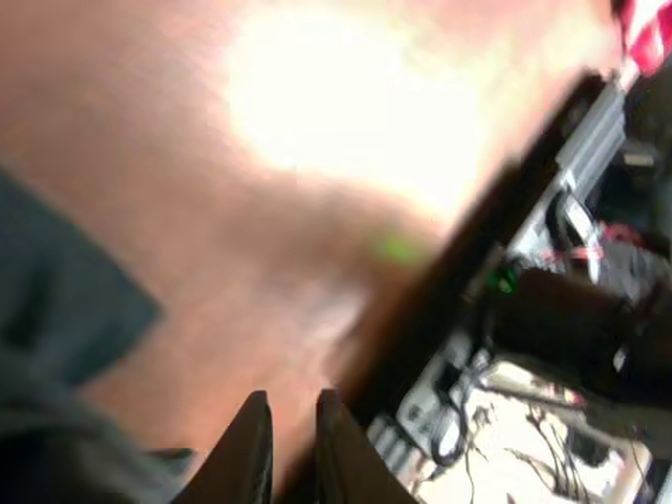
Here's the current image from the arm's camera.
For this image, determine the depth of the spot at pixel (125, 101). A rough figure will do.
Approximately 14 cm
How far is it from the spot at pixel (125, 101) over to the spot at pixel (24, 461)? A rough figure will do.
Approximately 12 cm
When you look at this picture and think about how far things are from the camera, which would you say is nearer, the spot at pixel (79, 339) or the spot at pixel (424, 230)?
The spot at pixel (79, 339)
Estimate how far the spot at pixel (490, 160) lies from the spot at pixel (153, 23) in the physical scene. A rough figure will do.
Approximately 22 cm
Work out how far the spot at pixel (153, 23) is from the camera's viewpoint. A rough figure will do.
Approximately 14 cm
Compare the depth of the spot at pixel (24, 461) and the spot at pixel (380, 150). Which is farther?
The spot at pixel (380, 150)
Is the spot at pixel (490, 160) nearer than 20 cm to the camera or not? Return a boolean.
False
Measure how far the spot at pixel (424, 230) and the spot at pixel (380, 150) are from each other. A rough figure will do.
Approximately 6 cm
